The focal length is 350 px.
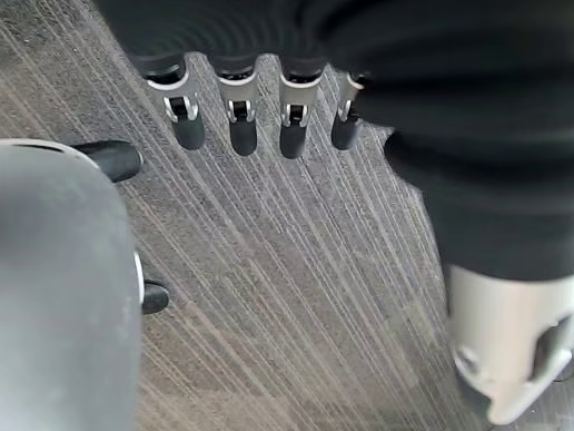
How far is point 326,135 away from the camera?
0.71 m

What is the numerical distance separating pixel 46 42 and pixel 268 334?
2.132 ft

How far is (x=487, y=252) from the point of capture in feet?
0.25

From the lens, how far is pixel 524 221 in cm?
6.5

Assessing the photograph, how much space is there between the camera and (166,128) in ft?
1.95

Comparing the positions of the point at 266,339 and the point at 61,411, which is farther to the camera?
the point at 266,339

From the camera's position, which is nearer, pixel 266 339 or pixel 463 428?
pixel 266 339

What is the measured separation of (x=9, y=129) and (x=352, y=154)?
58.8cm

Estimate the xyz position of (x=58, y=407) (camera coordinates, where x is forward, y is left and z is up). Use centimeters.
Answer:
(15.1, 9.8, -8.2)

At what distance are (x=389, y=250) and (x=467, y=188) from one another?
0.82 metres

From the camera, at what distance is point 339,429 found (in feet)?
3.04

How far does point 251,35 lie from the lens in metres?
0.08

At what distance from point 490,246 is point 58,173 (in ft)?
0.66

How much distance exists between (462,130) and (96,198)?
0.629 ft

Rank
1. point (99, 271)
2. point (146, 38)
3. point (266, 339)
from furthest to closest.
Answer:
point (266, 339) > point (99, 271) > point (146, 38)

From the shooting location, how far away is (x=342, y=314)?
2.762 ft

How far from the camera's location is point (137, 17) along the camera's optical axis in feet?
0.26

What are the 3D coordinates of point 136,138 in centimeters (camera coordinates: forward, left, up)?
(57.9, 24.7, 12.6)

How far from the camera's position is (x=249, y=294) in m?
0.73

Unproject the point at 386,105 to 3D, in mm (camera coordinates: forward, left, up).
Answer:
(75, -22, 24)

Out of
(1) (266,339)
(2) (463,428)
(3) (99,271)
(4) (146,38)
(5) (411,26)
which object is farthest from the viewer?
(2) (463,428)

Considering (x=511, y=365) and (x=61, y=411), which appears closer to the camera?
(x=511, y=365)

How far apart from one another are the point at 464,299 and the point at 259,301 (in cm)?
68.1
